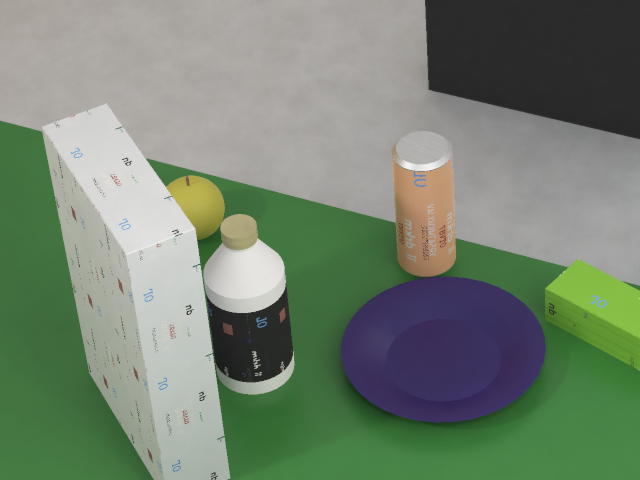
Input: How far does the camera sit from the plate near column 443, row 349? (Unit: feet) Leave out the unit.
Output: 6.3
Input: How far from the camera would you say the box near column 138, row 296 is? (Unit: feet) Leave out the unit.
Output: 5.4
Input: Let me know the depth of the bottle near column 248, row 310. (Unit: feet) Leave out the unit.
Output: 6.0
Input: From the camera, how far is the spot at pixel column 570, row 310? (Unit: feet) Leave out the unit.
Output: 6.2
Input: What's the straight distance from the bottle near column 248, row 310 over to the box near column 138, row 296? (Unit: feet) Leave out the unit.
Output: 0.6
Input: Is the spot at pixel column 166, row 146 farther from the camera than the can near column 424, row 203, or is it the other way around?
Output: spot at pixel column 166, row 146
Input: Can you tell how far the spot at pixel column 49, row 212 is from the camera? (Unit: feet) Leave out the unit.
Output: 6.8
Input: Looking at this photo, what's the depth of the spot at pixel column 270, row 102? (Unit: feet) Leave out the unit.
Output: 12.1
